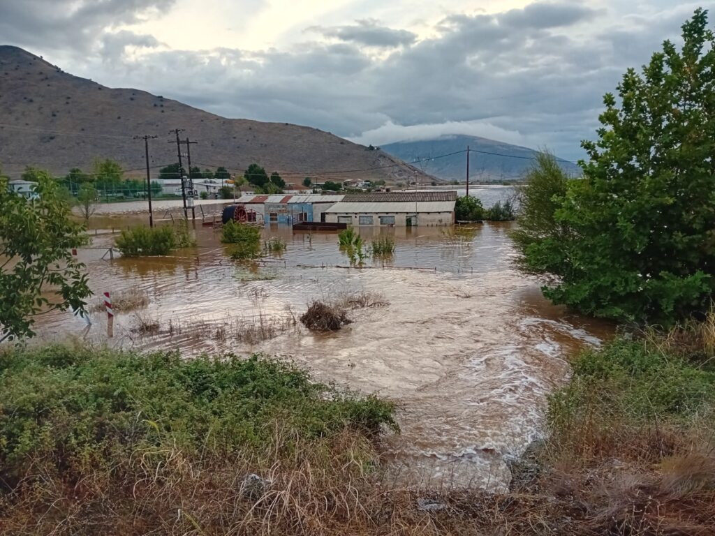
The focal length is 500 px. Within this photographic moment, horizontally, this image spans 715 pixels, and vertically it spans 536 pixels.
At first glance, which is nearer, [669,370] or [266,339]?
[669,370]

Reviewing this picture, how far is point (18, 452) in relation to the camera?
16.2 feet

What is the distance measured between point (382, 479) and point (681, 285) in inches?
395

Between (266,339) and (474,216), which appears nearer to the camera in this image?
(266,339)

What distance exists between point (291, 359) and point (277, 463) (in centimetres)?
649

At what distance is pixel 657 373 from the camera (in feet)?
27.2

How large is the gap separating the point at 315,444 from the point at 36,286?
6099 millimetres

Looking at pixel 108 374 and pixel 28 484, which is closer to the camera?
pixel 28 484

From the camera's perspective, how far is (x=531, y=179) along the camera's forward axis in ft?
72.7

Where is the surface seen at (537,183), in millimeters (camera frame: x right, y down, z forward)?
(7698, -3632, 21594)

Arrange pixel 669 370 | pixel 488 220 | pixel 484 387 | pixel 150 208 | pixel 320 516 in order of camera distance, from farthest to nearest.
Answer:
pixel 488 220, pixel 150 208, pixel 484 387, pixel 669 370, pixel 320 516

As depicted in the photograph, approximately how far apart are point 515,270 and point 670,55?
42.6 ft

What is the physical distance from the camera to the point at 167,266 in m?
27.7

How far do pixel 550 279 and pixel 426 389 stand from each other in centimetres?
1224

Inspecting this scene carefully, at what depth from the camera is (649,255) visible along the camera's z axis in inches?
526

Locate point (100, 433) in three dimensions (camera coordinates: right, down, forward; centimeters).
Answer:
(-281, 182, 553)

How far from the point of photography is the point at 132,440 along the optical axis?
541cm

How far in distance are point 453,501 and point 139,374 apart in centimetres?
522

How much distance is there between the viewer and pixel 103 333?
1449cm

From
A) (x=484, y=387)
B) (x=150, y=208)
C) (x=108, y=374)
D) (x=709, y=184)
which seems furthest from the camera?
(x=150, y=208)

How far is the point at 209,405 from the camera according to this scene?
676 centimetres

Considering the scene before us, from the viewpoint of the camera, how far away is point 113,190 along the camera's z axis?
75.1 m

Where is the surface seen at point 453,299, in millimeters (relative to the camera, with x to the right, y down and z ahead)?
(3486, 1154, 18312)
